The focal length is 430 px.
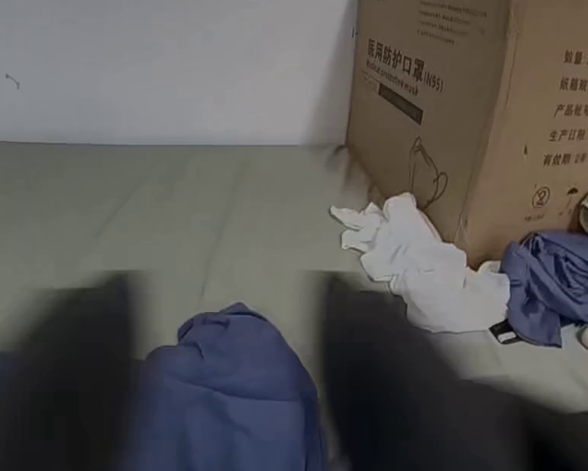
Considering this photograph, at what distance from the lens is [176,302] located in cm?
61.4

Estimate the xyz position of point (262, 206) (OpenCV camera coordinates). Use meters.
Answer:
(-0.063, -0.057, 0.872)

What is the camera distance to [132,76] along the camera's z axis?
1003 mm

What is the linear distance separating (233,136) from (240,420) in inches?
33.30

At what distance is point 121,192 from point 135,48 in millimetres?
396

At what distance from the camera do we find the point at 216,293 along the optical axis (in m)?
0.641

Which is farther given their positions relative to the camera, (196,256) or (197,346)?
(196,256)

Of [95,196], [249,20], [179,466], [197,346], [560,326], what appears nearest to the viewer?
[179,466]

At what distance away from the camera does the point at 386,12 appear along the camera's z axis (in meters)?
0.869

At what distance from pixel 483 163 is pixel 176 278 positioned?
0.494m

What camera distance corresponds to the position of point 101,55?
955mm

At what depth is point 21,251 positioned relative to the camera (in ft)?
2.080

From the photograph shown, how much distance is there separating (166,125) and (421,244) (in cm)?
73.3

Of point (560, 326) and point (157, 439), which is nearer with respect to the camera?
point (157, 439)

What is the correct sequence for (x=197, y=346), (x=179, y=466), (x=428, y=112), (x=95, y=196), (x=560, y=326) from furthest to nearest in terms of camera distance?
(x=95, y=196) → (x=428, y=112) → (x=560, y=326) → (x=197, y=346) → (x=179, y=466)

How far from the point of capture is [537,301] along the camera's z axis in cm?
63.4

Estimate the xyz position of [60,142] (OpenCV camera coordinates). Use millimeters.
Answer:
(-643, -230, 1066)

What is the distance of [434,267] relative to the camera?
2.206 ft

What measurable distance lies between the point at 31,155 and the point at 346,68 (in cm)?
86.5

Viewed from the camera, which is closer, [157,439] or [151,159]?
[157,439]

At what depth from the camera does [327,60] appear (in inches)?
42.98

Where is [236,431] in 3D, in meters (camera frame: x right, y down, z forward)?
(-0.053, 0.214, 0.448)

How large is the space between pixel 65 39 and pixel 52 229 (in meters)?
0.547
